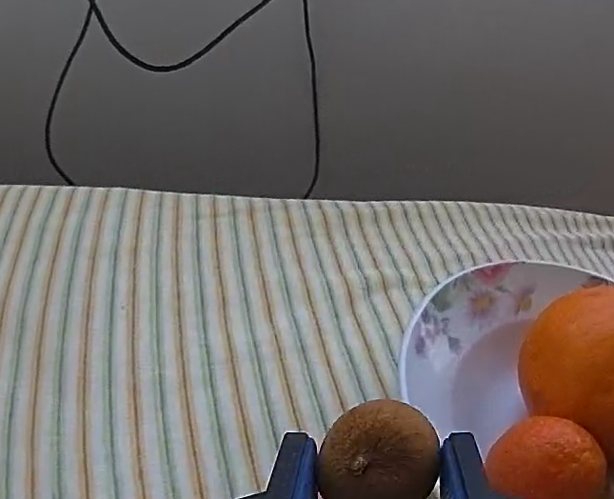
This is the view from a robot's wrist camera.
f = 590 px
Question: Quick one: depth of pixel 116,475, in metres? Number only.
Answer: 0.171

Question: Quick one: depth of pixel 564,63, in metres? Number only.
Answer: 0.497

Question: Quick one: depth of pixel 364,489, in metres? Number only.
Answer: 0.106

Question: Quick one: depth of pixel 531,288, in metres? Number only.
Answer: 0.244

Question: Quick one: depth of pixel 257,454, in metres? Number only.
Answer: 0.187

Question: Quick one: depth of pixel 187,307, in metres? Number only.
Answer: 0.237

